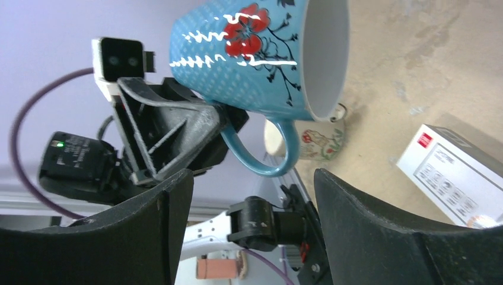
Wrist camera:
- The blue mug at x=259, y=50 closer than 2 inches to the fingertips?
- No
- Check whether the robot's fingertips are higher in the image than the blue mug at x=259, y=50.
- No.
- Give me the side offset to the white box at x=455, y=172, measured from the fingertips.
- Approximately 7.0 inches right.
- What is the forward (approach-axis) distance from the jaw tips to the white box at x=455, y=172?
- Around 1.6 inches to go.
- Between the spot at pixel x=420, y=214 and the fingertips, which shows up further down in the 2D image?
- In the 2D image, the spot at pixel x=420, y=214 appears further down.
